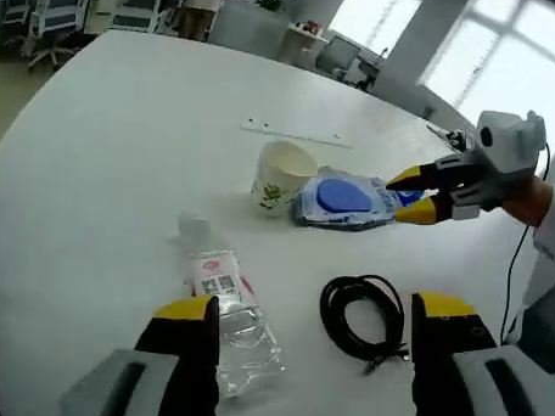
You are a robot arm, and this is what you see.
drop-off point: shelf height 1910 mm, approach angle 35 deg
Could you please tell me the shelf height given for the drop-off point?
1910 mm

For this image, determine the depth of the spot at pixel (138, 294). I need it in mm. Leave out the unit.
205

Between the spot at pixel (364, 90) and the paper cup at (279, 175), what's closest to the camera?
paper cup at (279, 175)

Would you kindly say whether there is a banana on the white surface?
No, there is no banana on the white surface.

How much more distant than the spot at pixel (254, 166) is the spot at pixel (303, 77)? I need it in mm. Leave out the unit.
519

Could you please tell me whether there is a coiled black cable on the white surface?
Yes, there is.

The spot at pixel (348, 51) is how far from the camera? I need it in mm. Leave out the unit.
2612

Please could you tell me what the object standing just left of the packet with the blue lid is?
A paper cup

